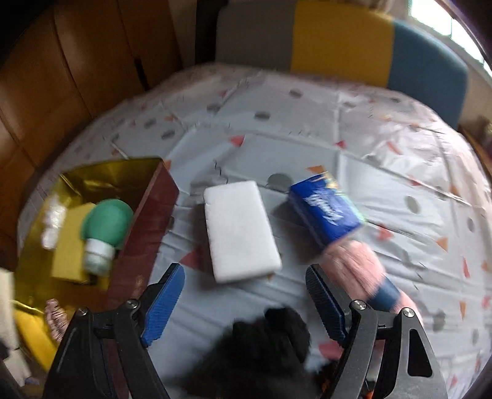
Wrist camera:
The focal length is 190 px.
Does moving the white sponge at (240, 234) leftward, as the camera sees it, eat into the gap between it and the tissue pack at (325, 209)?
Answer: No
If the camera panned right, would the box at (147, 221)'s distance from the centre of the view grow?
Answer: Yes
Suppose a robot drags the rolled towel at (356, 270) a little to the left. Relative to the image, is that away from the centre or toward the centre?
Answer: Toward the centre
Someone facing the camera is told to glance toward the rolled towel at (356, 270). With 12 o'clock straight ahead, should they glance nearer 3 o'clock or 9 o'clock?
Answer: 9 o'clock
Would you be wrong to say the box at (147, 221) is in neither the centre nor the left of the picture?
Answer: Yes
